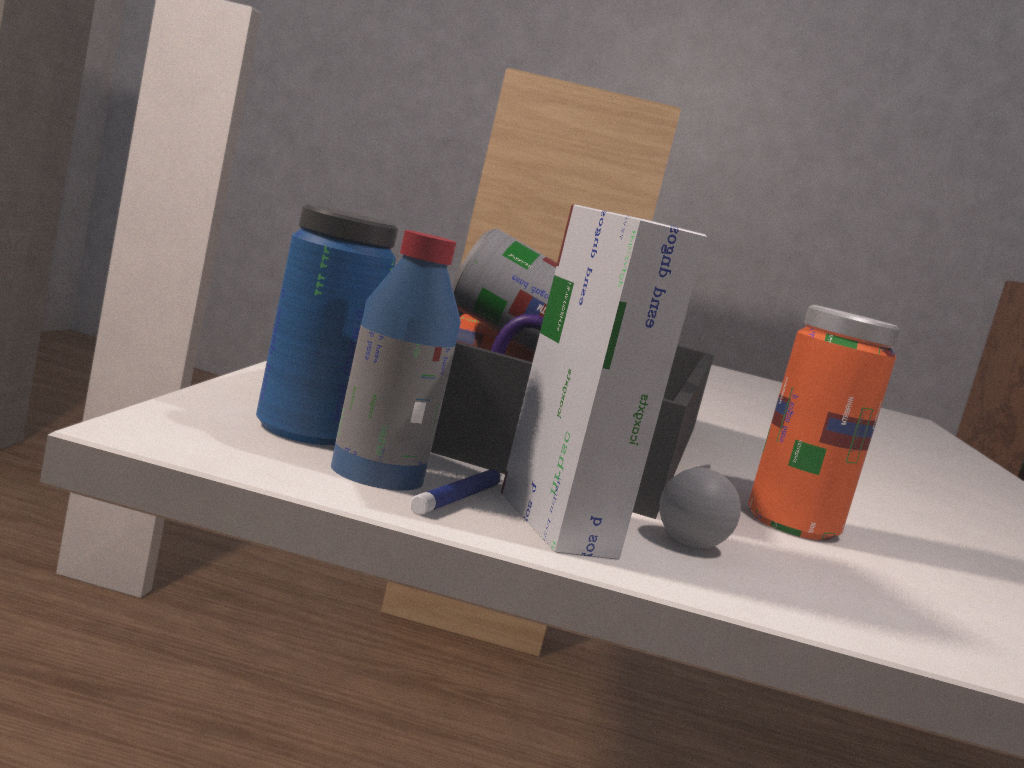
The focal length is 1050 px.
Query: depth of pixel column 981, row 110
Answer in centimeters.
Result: 315.8 cm
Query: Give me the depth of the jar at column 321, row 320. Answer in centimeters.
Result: 62.9 cm
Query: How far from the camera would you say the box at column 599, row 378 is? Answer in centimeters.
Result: 53.8 cm
